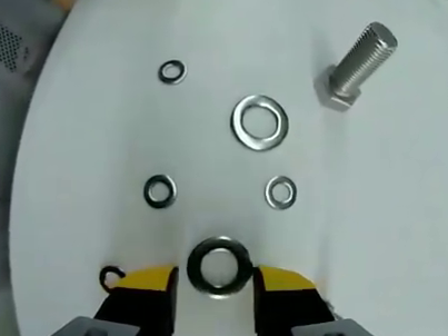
the washer at (255, 101) physical width (centimeters): 3.6
distance from camera to the large grey hex-head bolt at (338, 85) (centimeters): 12.5
